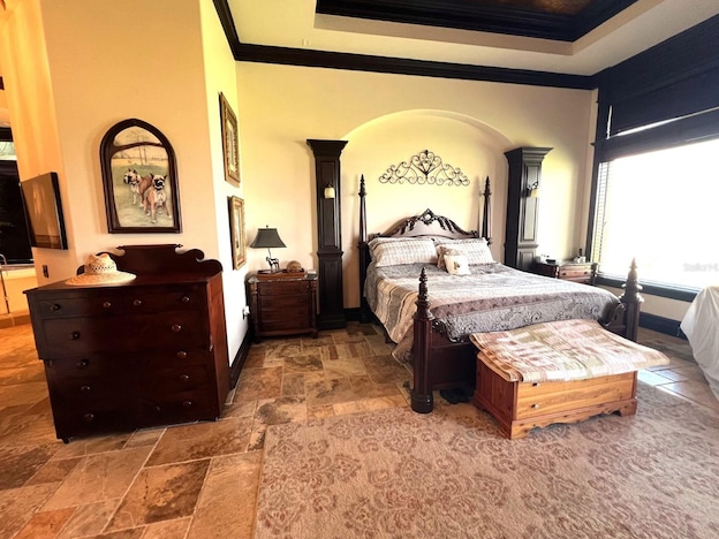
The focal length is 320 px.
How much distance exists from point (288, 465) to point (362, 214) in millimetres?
2939

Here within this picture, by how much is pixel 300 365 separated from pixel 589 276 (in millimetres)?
3980

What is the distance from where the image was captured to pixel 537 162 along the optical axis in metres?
4.28

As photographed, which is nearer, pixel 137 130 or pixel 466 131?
pixel 137 130

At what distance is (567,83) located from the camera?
14.0ft

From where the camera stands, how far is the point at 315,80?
365cm

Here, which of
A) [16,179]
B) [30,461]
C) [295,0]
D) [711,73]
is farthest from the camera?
[16,179]

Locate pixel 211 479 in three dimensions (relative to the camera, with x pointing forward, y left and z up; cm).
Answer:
(172, 80, -113)

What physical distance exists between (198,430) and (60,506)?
0.69 metres

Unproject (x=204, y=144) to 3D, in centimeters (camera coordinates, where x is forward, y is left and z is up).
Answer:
(228, 112, 90)

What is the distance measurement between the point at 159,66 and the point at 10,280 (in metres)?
4.36

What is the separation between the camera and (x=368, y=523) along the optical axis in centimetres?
147

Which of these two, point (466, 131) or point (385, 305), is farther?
point (466, 131)

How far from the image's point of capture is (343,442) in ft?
6.51

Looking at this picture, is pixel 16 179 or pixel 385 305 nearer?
pixel 385 305

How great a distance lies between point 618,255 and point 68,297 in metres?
5.75

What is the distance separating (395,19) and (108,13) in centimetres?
254

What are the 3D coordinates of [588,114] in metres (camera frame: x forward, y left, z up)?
(4.45, -3.19, 2.17)

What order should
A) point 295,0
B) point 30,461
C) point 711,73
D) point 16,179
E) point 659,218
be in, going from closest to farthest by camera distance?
point 30,461 < point 295,0 < point 711,73 < point 659,218 < point 16,179

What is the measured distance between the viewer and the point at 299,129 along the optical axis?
3699 millimetres

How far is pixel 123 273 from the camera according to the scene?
81.9 inches

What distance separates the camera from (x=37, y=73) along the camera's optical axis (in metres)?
2.18

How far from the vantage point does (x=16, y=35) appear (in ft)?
7.63
